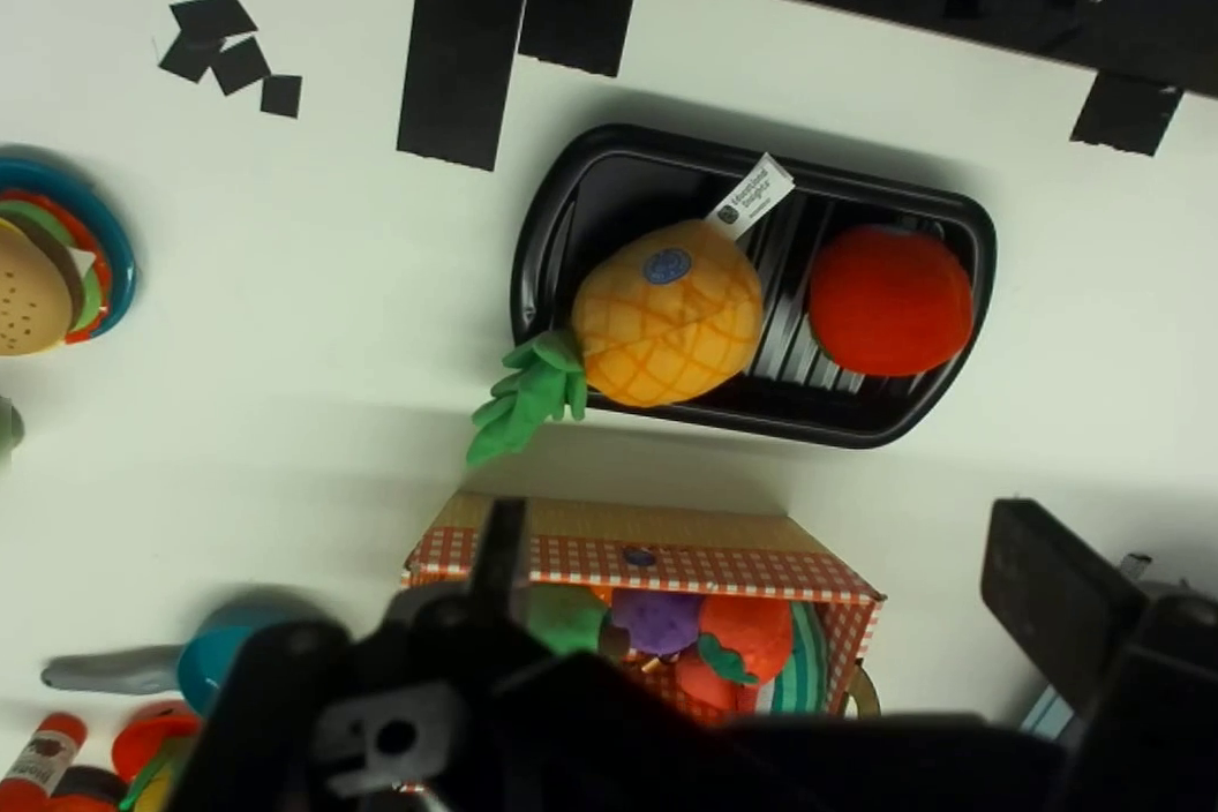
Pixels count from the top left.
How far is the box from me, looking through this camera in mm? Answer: 491 mm
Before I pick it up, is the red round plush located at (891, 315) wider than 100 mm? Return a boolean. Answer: false
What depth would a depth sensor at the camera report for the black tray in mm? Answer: 437 mm
